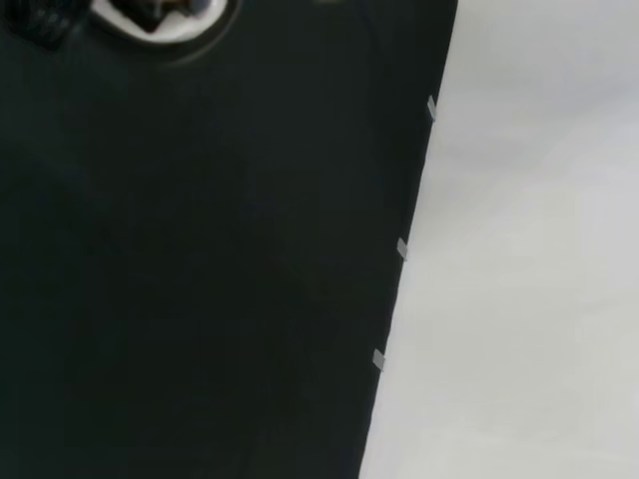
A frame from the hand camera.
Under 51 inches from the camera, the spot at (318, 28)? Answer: yes
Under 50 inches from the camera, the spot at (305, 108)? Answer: yes
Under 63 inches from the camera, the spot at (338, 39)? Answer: yes
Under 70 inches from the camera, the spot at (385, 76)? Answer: yes
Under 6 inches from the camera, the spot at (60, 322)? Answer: no
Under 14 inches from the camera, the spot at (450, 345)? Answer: no
